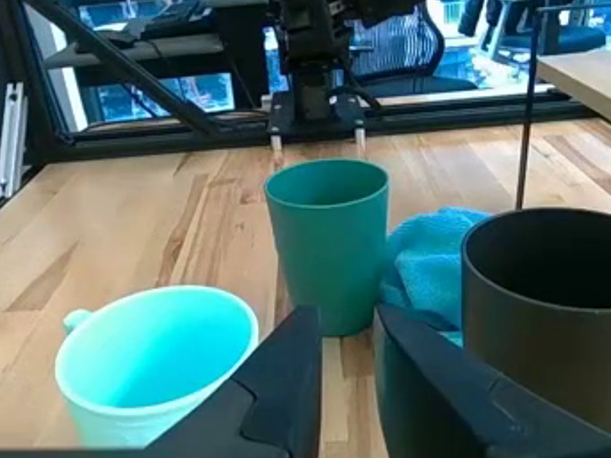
Question: Which side of the teal-green cup at column 326, row 243 would I tap, left or right as seen in the image, to move it closer to the black cup at column 576, row 327?
Answer: Left.

Question: Would pulling the black cup at column 576, row 327 toward the teal-green cup at column 326, row 243 mean dragging it to the left in the image?
Answer: Yes.

Question: Suppose a sound pulse were emitted from the camera. Which would it hit sooner, the teal-green cup at column 326, row 243 or the black cup at column 576, row 327?
Answer: The black cup.

